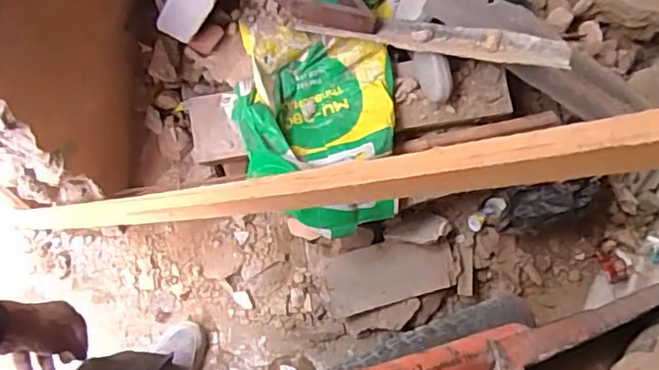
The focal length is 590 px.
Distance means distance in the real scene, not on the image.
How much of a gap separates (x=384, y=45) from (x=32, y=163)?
72.0 cm

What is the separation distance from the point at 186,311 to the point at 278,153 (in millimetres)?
539

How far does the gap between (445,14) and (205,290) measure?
84.4 cm

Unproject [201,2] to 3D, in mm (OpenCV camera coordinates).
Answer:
(-234, -333, 1076)

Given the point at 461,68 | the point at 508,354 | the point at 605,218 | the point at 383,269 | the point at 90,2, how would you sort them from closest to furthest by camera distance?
the point at 508,354
the point at 90,2
the point at 461,68
the point at 383,269
the point at 605,218

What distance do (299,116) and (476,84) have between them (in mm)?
373

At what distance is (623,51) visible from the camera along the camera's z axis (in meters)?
1.524

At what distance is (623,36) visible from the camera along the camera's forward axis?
1.532m

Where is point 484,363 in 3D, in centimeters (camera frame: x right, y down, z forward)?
(14.6, 16.8, 55.8)

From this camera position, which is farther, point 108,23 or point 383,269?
point 383,269

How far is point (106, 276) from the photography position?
1.448 meters

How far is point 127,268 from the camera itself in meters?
1.443

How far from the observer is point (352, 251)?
1354 millimetres

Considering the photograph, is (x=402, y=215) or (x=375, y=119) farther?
(x=402, y=215)

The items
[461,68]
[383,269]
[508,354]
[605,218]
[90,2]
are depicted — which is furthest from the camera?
[605,218]

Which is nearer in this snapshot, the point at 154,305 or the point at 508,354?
the point at 508,354

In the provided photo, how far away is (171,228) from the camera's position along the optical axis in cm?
142.8

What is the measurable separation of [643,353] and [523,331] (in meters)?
0.283

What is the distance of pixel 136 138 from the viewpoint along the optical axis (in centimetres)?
136.8

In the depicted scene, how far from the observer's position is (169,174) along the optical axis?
1.386m

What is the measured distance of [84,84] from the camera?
1.133 metres

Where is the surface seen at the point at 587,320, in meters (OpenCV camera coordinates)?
(0.328, 0.173, 0.755)

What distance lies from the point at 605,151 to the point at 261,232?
942mm
